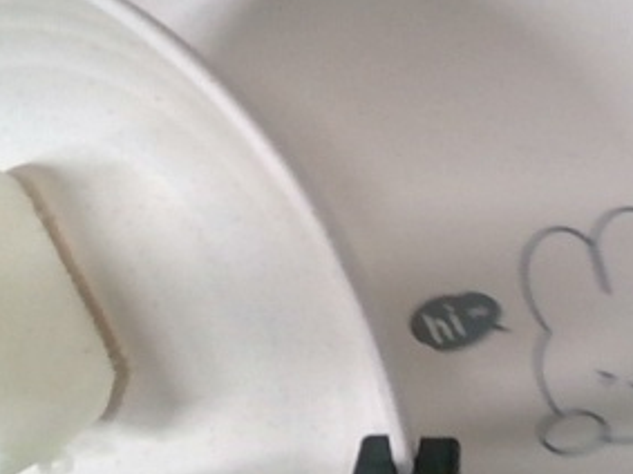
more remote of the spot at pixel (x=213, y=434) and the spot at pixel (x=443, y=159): spot at pixel (x=443, y=159)
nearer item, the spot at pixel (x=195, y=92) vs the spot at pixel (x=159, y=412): spot at pixel (x=195, y=92)
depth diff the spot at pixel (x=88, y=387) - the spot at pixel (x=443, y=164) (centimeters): -3.9
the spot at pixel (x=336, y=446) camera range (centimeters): 18.2
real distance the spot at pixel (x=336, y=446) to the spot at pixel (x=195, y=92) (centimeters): 7.7
